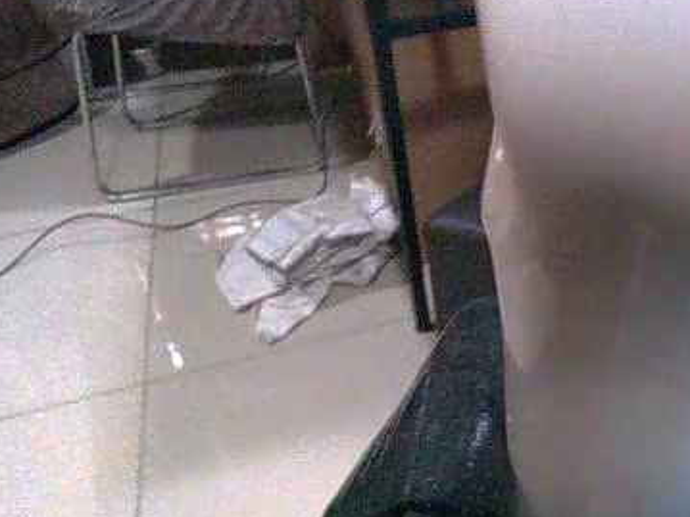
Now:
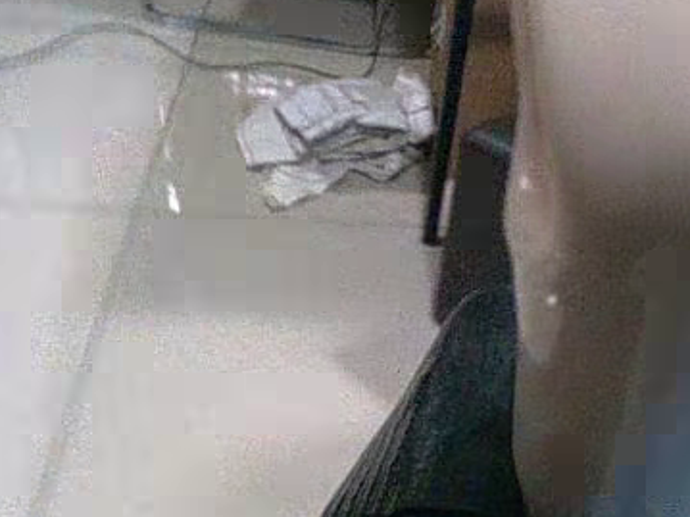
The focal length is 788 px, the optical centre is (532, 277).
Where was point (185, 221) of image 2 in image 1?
[193, 376]
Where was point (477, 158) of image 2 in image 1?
[447, 242]
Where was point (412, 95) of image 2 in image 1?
[369, 198]
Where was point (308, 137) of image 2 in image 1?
[284, 266]
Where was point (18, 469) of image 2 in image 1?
out of view
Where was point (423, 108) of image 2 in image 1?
[382, 206]
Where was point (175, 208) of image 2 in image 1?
[180, 365]
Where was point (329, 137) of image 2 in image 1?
[304, 259]
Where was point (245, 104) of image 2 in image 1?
[217, 252]
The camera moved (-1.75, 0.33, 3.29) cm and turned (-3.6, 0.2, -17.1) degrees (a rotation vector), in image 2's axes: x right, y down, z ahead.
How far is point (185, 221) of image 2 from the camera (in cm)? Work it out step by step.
Match in image 1: (193, 376)
Lens distortion: small
Corrected for the turn = (193, 376) rotated by (3.6, -0.2, 17.1) degrees = (184, 223)
Parallax in y = 223 − 221 = 2 px, too small to triangulate
Depth ≈ 106.3 cm
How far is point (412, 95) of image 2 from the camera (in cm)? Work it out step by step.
Match in image 1: (369, 198)
Lens distortion: small
Corrected for the turn = (369, 198) rotated by (3.6, -0.2, 17.1) degrees = (403, 103)
Parallax in x = 403 − 412 = -9 px, too small to triangulate
Depth ≈ 123.3 cm
